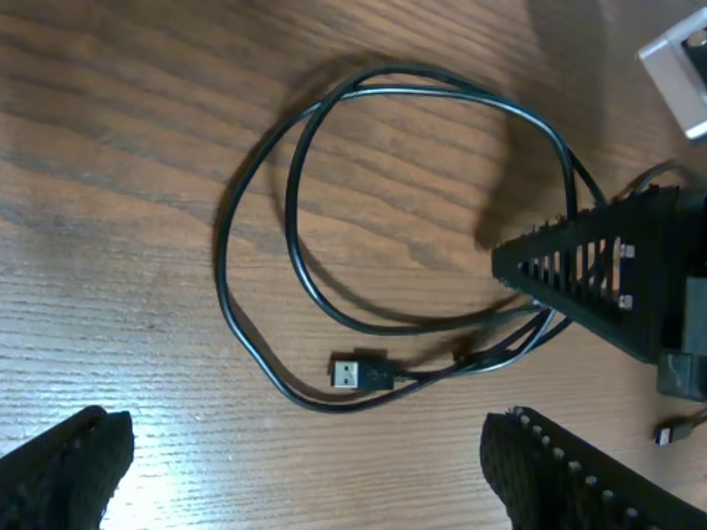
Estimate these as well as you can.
Please determine how far apart the wooden table at <12, 221> and the surface at <526, 21> are. [meters] Digits only.

0.259

is the wooden table at <12, 221> behind the surface at <684, 262> depth-wise

Nope.

The surface at <526, 21> is further than the surface at <103, 287> by how much? [meters] Digits only.

0.089

Compare the surface at <58, 348> with the surface at <358, 463>: which one is closer to the camera?

surface at <58, 348>

From where this photo was taken, how far away is the surface at <536, 128>? [meters] Digits only.

0.275

depth of the surface at <419, 290>
[meters] Digits only.

0.249

